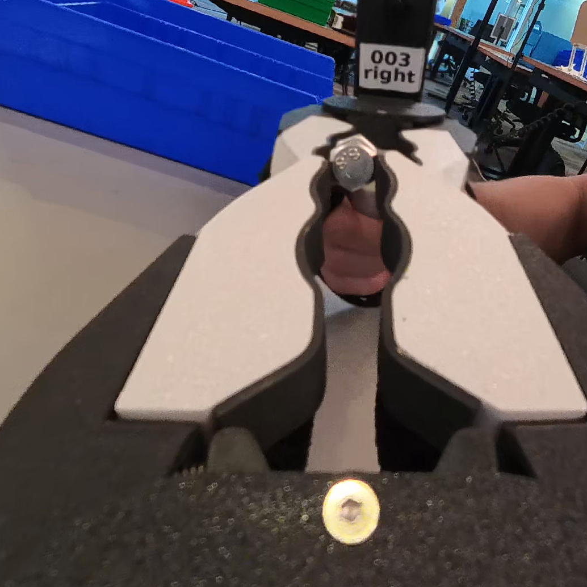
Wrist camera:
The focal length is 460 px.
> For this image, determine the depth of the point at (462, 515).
Around 53 millimeters.
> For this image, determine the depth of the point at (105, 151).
Around 401 millimeters.
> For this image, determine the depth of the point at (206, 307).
Around 83 millimeters.
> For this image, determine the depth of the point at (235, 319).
Around 81 millimeters.
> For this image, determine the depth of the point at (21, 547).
Around 62 millimeters.
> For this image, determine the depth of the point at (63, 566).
Around 56 millimeters.
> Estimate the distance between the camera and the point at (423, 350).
Around 72 millimeters.
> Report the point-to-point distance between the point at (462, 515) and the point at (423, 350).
Around 24 millimeters.
